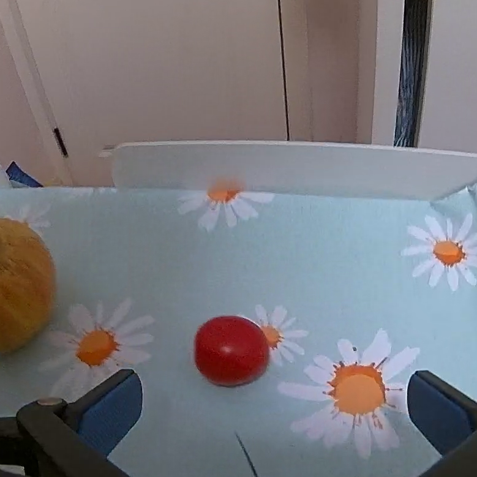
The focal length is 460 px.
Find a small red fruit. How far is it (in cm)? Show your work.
Location: (232, 351)
Opposite edges: (193, 351), (270, 351)
Size in pixels = 270 - 193 = 77 px
True size ≈ 3.3 cm
Distance from the camera = focal length * true size / size in pixels = 460 * 3.3 / 77 = 19.7 cm
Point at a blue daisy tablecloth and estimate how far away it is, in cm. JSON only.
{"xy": [327, 259], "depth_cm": 25.2}
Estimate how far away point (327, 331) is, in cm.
22.2
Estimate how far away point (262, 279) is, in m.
0.25
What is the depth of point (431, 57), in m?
0.28
